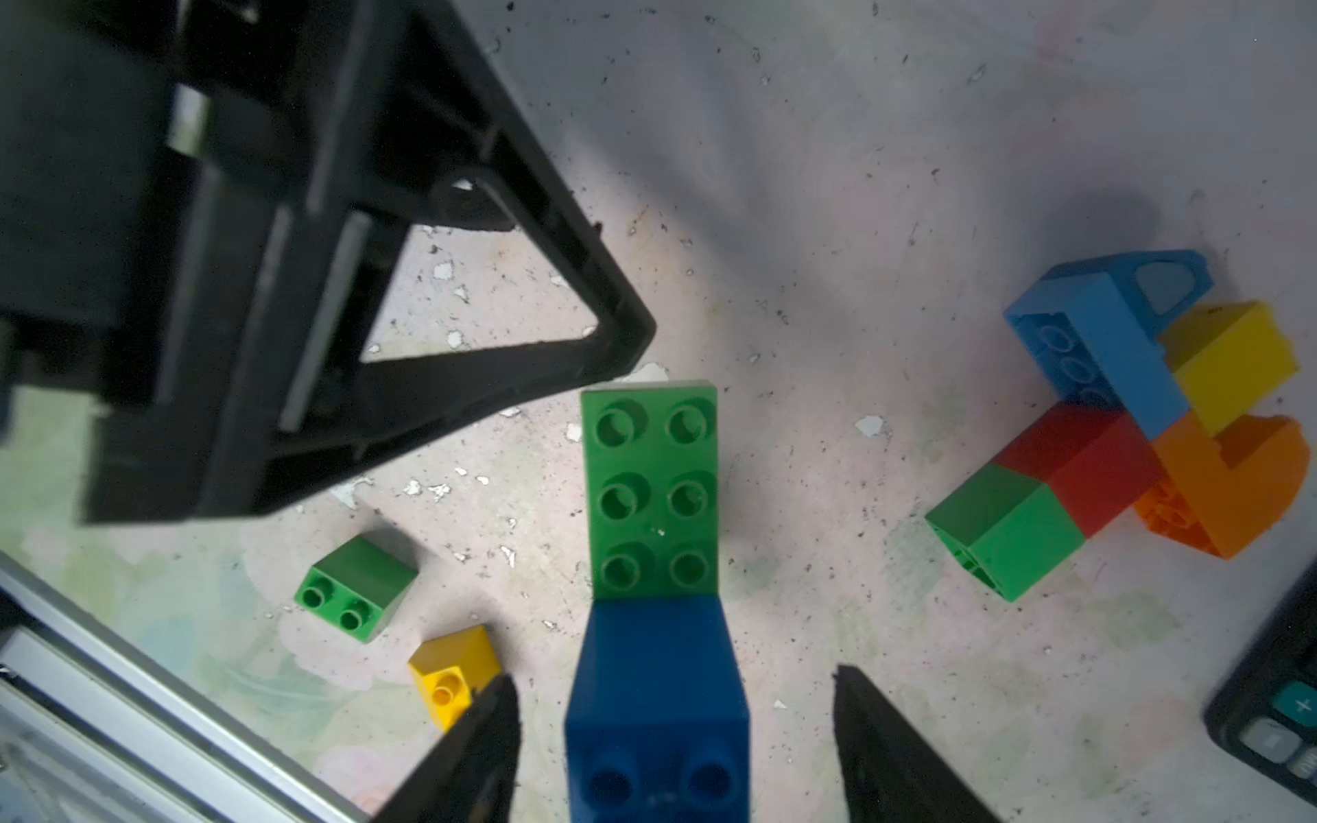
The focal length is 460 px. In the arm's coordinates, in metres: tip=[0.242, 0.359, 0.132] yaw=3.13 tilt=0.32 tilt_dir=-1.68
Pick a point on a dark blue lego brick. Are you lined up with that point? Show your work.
Dark blue lego brick: pixel (656, 712)
Where the gripper would land: (668, 691)
Offset right in the picture ≈ -0.003 m
Offset up in the picture ≈ 0.007 m, ignoring height (the point only appears below the landing spot because of the viewpoint)
Picture right, in the arm's axes = (cos(yaw), sin(yaw)) = (cos(3.13), sin(3.13)) = (-1.000, 0.012)
Picture up, in the arm's axes = (-sin(yaw), cos(yaw)) = (-0.012, -1.000)
Move = offset right * picture right + offset up * picture up = -0.003 * (-1.000, 0.012) + 0.007 * (-0.012, -1.000) = (0.003, -0.007) m
Goal = tip + move = (0.242, 0.359) + (0.003, -0.007) = (0.245, 0.352) m
Distance to move = sqrt(0.003^2 + (-0.007)^2) = 0.008 m
Lined up (within 0.02 m)? 0.008 < 0.02, so yes
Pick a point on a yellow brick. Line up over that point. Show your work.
Yellow brick: pixel (455, 666)
Where the gripper would land: (668, 691)
Offset right in the picture ≈ -0.086 m
Offset up in the picture ≈ -0.058 m, ignoring height (the point only appears above the landing spot because of the viewpoint)
Picture right, in the arm's axes = (cos(yaw), sin(yaw)) = (cos(3.13), sin(3.13)) = (-1.000, 0.012)
Picture up, in the arm's axes = (-sin(yaw), cos(yaw)) = (-0.012, -1.000)
Move = offset right * picture right + offset up * picture up = -0.086 * (-1.000, 0.012) + (-0.058) * (-0.012, -1.000) = (0.087, 0.057) m
Goal = tip + move = (0.242, 0.359) + (0.087, 0.057) = (0.329, 0.416) m
Distance to move = sqrt(0.087^2 + 0.057^2) = 0.104 m
Lined up to begin with (within 0.02 m)? 0.104 >= 0.02, so no
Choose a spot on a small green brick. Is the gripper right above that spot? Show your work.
Small green brick: pixel (651, 424)
Where the gripper would land: (668, 691)
Offset right in the picture ≈ -0.004 m
Offset up in the picture ≈ 0.049 m
Picture right, in the arm's axes = (cos(yaw), sin(yaw)) = (cos(3.13), sin(3.13)) = (-1.000, 0.012)
Picture up, in the arm's axes = (-sin(yaw), cos(yaw)) = (-0.012, -1.000)
Move = offset right * picture right + offset up * picture up = -0.004 * (-1.000, 0.012) + 0.049 * (-0.012, -1.000) = (0.003, -0.049) m
Goal = tip + move = (0.242, 0.359) + (0.003, -0.049) = (0.245, 0.310) m
Distance to move = sqrt(0.003^2 + (-0.049)^2) = 0.049 m
Lined up (within 0.02 m)? 0.049 >= 0.02, so no
